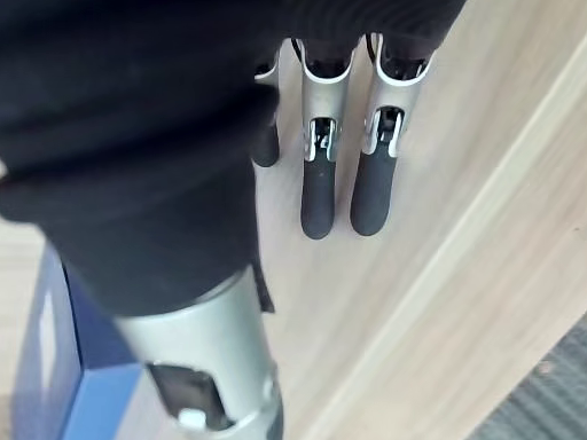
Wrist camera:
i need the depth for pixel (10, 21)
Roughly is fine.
0.03 m.

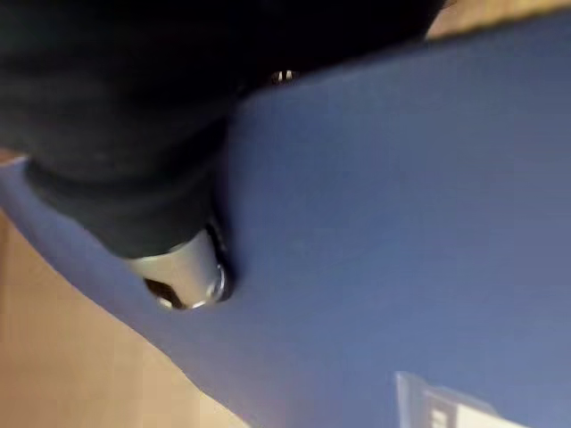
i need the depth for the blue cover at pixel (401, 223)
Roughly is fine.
0.07 m.

